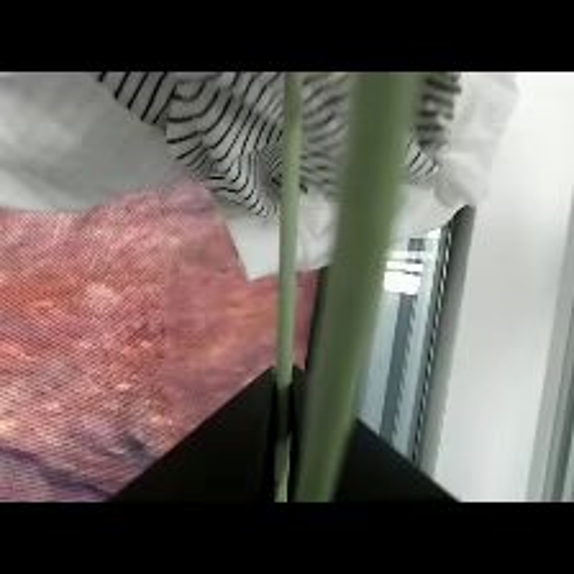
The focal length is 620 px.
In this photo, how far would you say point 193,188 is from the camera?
0.891 ft

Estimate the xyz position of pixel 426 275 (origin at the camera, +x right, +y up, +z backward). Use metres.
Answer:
(0.078, 0.010, -0.302)

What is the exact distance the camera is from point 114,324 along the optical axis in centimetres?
26.8

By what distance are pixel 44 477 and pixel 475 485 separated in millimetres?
210

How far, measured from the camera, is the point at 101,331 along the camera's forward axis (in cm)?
26.8

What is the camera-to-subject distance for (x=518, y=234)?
0.312m

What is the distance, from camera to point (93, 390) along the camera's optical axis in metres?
0.270

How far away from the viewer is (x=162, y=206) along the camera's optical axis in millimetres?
268

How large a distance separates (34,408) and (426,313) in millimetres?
187

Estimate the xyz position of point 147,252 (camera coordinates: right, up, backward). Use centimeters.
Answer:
(-5.3, 1.9, -26.8)

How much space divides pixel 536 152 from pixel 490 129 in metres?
0.067

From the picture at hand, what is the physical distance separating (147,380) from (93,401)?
0.025 metres

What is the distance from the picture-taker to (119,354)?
10.63 inches

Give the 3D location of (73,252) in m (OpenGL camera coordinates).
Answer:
(-0.083, 0.019, -0.262)

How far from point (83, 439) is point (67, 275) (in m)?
0.072

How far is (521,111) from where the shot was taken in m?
0.310

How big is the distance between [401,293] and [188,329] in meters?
0.105

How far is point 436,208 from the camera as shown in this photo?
0.275 meters
